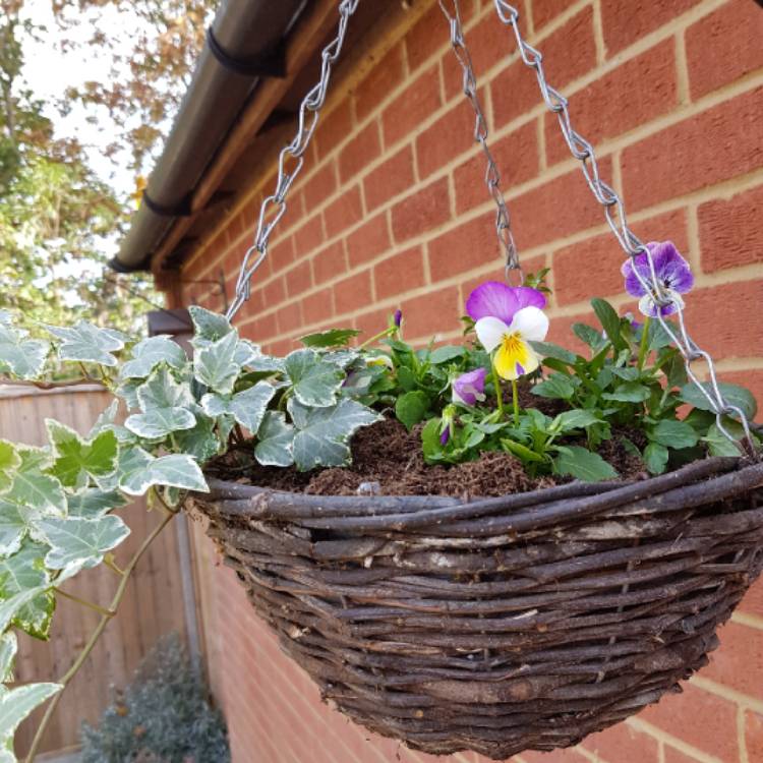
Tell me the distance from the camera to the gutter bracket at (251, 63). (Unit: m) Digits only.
1.468

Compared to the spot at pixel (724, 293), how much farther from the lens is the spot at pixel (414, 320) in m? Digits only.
0.497

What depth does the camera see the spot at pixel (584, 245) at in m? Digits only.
1.022

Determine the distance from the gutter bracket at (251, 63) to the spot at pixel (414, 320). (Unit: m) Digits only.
0.414

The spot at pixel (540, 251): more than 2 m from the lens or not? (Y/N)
N.

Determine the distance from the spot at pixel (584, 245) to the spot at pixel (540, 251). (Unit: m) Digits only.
0.083

